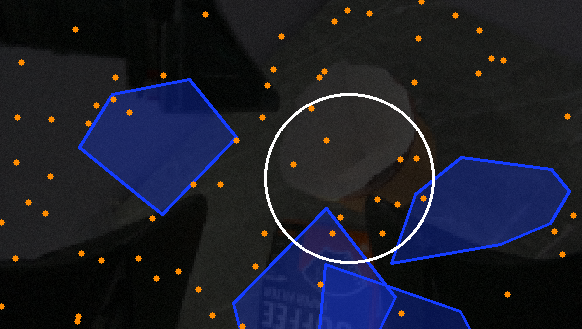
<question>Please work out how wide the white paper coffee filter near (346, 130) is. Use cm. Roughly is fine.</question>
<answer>11</answer>
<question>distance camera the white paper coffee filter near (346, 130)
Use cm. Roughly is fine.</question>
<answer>24</answer>
